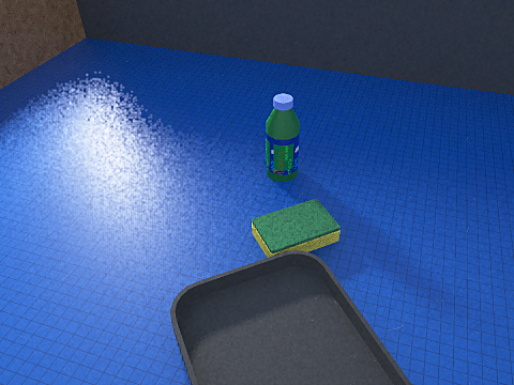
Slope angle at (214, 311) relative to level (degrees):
0
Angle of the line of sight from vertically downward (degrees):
50
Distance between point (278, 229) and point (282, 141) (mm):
154
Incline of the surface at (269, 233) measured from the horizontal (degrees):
1
